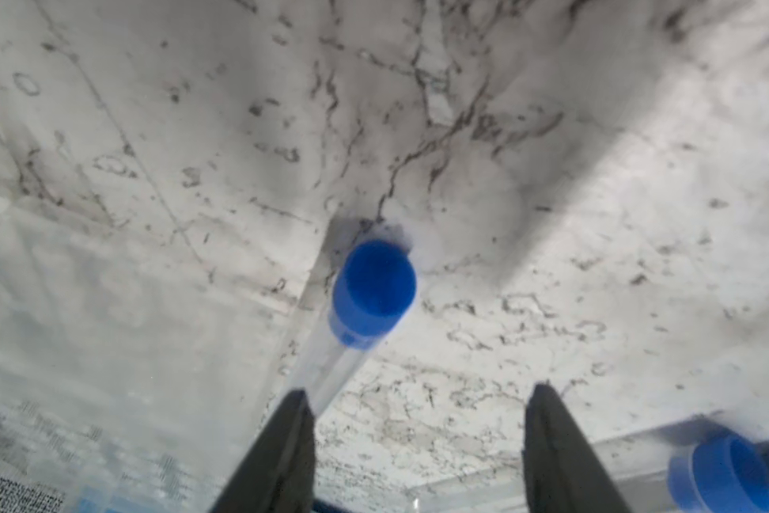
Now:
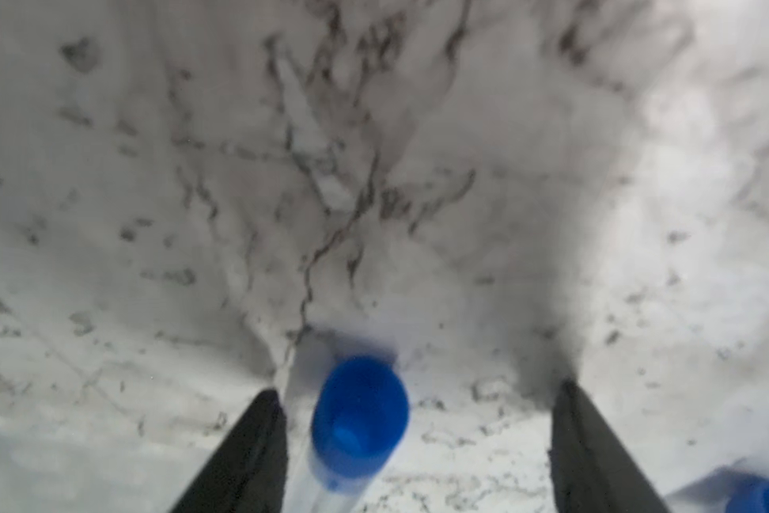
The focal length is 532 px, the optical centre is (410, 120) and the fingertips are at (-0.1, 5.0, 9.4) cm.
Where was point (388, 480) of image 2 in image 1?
[405, 367]
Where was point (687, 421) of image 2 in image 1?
[681, 367]
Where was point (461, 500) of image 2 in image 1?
[464, 398]
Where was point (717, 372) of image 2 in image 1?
[720, 328]
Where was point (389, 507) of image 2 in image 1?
[399, 392]
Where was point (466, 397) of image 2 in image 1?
[496, 306]
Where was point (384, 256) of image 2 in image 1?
[464, 170]
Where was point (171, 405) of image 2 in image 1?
[241, 263]
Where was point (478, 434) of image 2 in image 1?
[496, 341]
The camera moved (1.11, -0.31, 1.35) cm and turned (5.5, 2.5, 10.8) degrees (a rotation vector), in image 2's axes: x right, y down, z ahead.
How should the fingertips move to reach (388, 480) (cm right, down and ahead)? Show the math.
Match in image 1: (405, 367)
Lens distortion: small, but non-square pixels can throw off triangulation
Estimated depth ≈ 12.8 cm
Right of the camera ≈ -0.5 cm
Down from the camera ≈ 8.1 cm
Offset = (right, down, depth) − fingertips = (-0.5, 8.1, 12.8) − (-0.1, 5.0, 9.4) = (-0.4, 3.1, 3.4) cm
Between the fingers? no
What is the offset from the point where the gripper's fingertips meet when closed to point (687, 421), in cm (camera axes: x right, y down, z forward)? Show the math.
Match in image 1: (681, 367)
Lens distortion: small
Corrected for the turn = (681, 367) rotated by (-5.5, -2.5, -10.8) degrees = (711, 370)
Disparity in y = 370 − 421 = -51 px
Pixels from centre = 370 − 120 = 250 px
Depth = (focal length × move down − pixels from centre × move ahead) ÷ disparity = (532 × (-0.31) − 250 × 1.35) ÷ (-51) = (-164.92 − 337.5) ÷ (-51) = -502.42 ÷ (-51) = 9.9 cm
Right of the camera ≈ 5.2 cm
Down from the camera ≈ 5.2 cm
Offset = (right, down, depth) − fingertips = (5.2, 5.2, 9.9) − (-0.1, 5.0, 9.4) = (5.3, 0.2, 0.5) cm
Between the fingers? no
